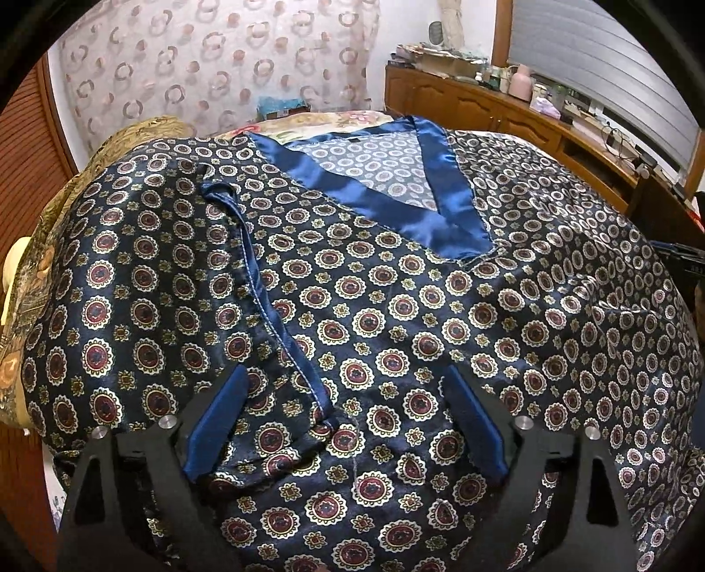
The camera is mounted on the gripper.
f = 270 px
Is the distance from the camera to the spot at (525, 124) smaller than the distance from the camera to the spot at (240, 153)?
no
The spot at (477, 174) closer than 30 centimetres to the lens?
yes
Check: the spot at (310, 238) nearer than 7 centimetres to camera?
no
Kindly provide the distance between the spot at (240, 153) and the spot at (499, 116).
143.3 centimetres
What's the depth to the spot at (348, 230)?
17.1 centimetres
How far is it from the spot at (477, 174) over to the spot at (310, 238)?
18.1 centimetres
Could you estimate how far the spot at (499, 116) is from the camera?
100.9 centimetres
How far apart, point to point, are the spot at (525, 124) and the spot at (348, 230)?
136.7 centimetres
